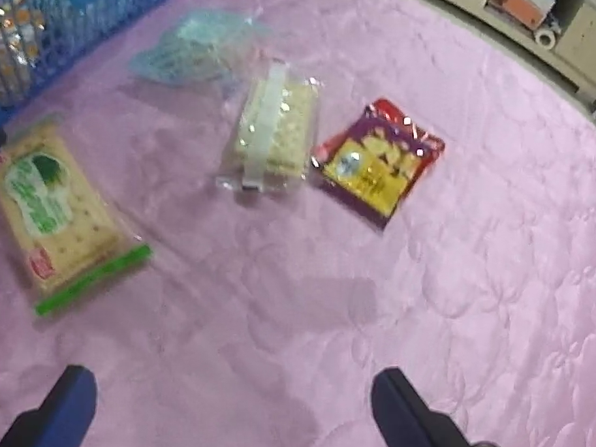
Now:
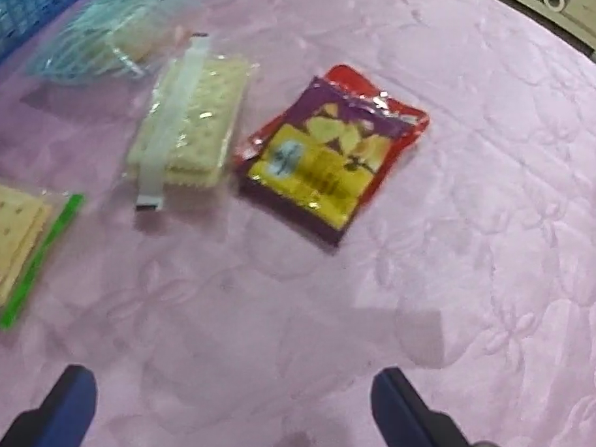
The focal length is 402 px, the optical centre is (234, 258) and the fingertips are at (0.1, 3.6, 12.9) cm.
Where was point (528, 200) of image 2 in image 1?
[512, 209]
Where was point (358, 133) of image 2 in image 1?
[398, 151]
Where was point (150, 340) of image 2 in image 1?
[253, 287]
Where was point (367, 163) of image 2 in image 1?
[405, 173]
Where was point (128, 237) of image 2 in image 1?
[232, 209]
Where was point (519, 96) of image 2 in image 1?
[509, 132]
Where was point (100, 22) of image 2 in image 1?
[203, 37]
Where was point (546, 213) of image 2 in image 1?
[525, 220]
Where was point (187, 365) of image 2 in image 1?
[281, 306]
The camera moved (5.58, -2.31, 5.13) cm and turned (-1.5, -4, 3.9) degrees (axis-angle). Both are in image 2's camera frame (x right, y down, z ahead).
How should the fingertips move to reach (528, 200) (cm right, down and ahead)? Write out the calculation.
Same point in image 1: (512, 209)
Lens distortion: too large to triangulate
Depth ~ 15.8 cm
Right of the camera ~ 14.5 cm
Down from the camera ~ -2.8 cm
From the fingertips = (right, down, depth) - fingertips = (14.5, -2.8, 15.8) - (0.1, 3.6, 12.9) = (14.4, -6.4, 2.9) cm
If I closed now, would that point be between the fingertips? no
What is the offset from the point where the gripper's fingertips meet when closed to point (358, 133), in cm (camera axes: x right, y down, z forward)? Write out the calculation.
Same point in image 1: (398, 151)
Lens distortion: too large to triangulate
Depth ~ 17.1 cm
Right of the camera ~ 5.6 cm
Down from the camera ~ -5.7 cm
From the fingertips = (right, down, depth) - fingertips = (5.6, -5.7, 17.1) - (0.1, 3.6, 12.9) = (5.5, -9.3, 4.2) cm
If I closed now, would that point be between the fingertips? no
